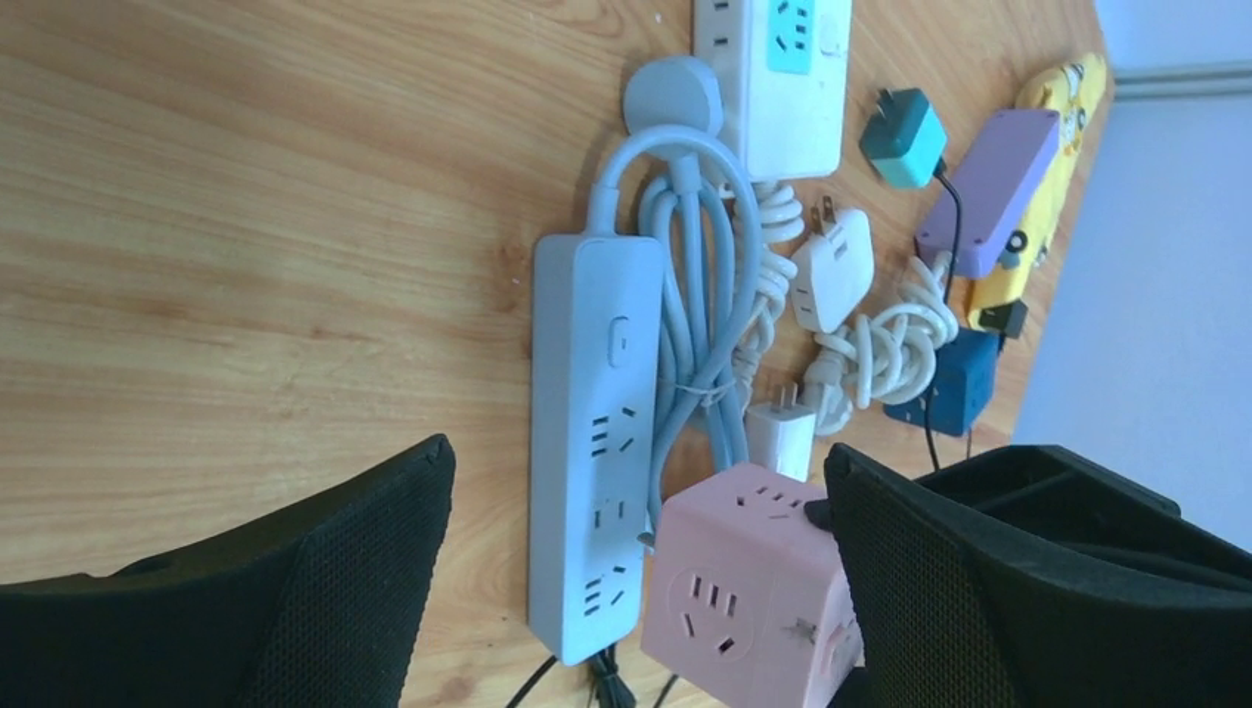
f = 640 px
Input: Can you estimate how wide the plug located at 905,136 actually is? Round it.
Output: To fit around the plug located at 905,136, the fingers should spread 5 cm.
